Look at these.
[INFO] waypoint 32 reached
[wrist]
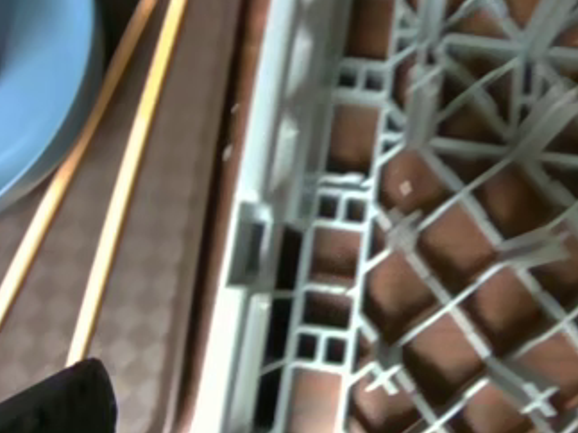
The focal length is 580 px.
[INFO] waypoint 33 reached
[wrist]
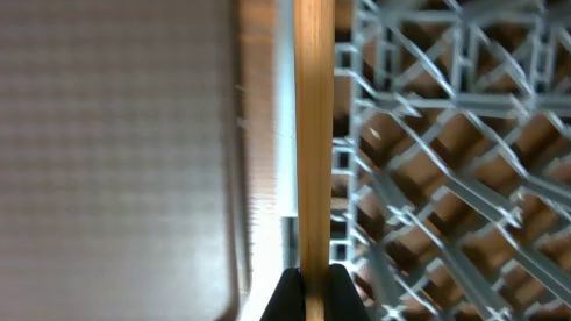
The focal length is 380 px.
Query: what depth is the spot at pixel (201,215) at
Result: Close to 11.4 in.
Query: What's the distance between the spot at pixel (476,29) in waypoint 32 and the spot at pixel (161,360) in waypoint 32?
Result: I get 9.2 in.
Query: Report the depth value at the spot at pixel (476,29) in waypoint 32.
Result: The camera is 11.4 in from the spot at pixel (476,29) in waypoint 32.
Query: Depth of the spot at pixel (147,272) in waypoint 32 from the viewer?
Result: About 12.2 in.
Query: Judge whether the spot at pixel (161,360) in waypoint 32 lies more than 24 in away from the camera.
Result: No.
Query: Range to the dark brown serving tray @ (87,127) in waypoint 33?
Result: The camera is 11.3 in from the dark brown serving tray @ (87,127) in waypoint 33.
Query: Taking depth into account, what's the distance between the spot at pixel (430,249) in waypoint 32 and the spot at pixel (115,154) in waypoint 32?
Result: ~6.8 in
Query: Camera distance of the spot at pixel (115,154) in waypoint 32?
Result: Somewhere near 12.7 in.
